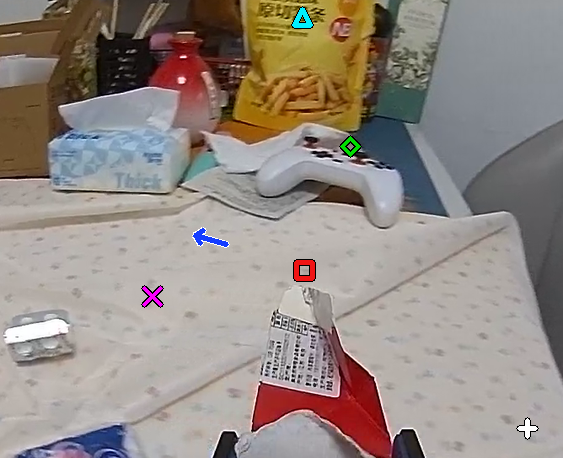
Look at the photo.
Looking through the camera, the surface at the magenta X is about 371 mm away.
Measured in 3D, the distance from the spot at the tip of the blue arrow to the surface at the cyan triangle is 404 mm.
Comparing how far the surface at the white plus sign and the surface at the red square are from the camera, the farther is the surface at the red square.
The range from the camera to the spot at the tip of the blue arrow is 470 mm.
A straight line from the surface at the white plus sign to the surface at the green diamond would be 410 mm long.
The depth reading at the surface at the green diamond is 625 mm.
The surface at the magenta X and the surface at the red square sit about 118 mm from each other.
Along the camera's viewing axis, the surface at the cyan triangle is 706 mm out.
